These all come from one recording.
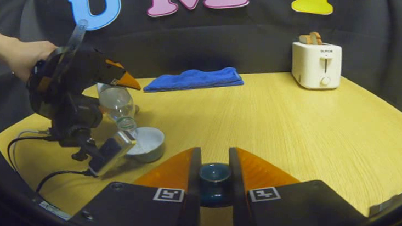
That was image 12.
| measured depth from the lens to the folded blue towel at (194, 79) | 66.0 cm |
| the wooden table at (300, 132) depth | 30.2 cm |
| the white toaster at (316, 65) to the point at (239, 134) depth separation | 6.4 cm |
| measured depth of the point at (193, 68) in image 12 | 70.8 cm |
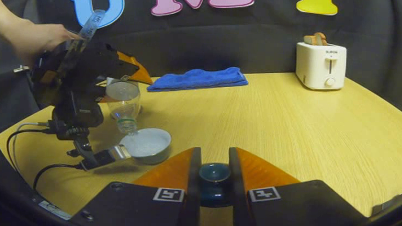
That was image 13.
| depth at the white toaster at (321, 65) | 39.5 cm |
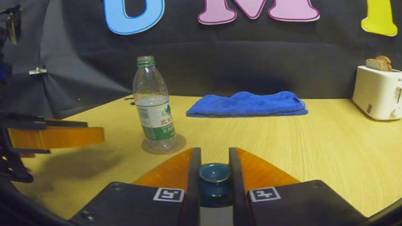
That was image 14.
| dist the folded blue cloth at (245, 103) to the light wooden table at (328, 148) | 31.3 cm |
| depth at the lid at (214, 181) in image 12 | 10.3 cm |
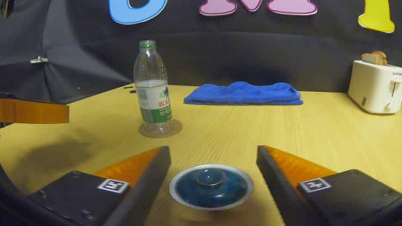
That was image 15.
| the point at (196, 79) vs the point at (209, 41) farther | The point at (196, 79) |
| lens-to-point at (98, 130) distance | 39.9 cm |
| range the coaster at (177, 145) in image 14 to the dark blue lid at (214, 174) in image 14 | 30.0 cm |
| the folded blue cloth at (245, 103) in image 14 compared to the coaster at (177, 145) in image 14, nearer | The coaster |
